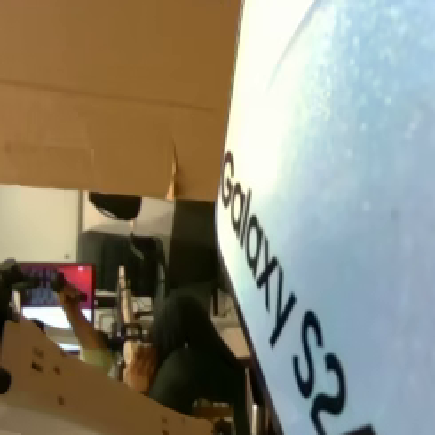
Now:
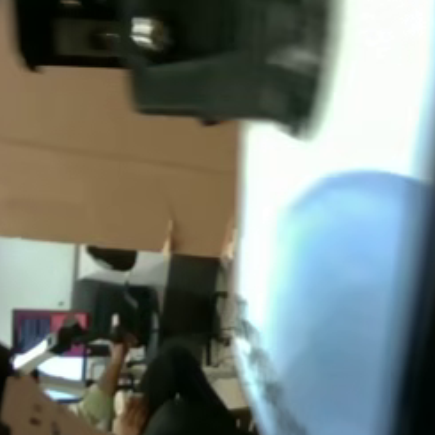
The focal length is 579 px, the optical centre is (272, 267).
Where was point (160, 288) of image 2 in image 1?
[166, 239]
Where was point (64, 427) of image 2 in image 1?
[69, 372]
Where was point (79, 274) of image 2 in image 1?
[83, 226]
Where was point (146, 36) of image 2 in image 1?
moved
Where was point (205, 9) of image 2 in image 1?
moved
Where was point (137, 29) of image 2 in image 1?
out of view
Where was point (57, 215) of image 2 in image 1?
[55, 160]
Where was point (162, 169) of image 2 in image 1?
[163, 109]
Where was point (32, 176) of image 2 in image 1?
[28, 119]
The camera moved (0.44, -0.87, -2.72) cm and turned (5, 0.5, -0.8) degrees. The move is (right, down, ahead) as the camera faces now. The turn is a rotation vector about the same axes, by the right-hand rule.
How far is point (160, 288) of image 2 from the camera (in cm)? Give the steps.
In image 1: (166, 239)
Lens distortion: small
Corrected for the turn = (166, 239) rotated by (-5, -0.5, 0.8) degrees = (161, 288)
Shift in x = 161 − 160 = 1 px, too small to triangulate
Estimated depth ≈ 357.7 cm
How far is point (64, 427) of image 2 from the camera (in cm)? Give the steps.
In image 1: (69, 372)
Lens distortion: small
Corrected for the turn = (69, 372) rotated by (-5, -0.5, 0.8) degrees = (57, 423)
Shift in x = 57 − 64 = -7 px, too small to triangulate
Estimated depth ≈ 35.1 cm
